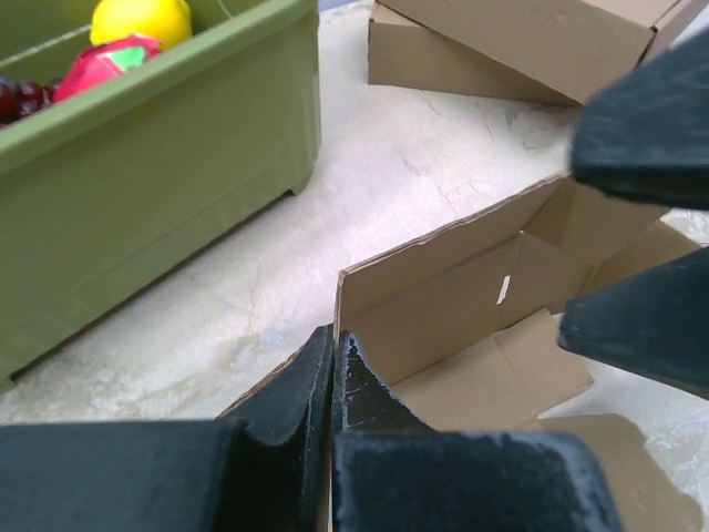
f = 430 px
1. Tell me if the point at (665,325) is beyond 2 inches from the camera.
Yes
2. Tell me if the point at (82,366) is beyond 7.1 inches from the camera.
Yes
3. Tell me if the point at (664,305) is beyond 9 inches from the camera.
No
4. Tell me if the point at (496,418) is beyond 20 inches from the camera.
No
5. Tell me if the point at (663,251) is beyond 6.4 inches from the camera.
Yes
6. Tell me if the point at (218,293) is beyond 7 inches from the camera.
Yes
